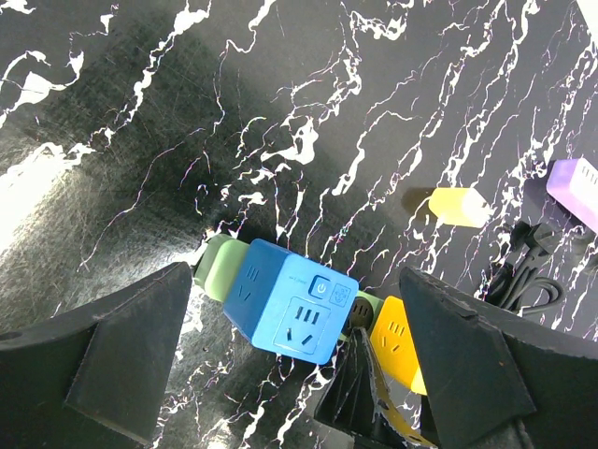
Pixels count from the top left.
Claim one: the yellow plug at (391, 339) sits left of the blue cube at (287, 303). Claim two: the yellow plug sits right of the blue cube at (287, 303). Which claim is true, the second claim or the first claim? The second claim
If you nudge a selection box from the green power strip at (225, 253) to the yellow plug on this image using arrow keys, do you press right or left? Right
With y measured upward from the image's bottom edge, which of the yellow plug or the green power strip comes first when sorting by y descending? The green power strip
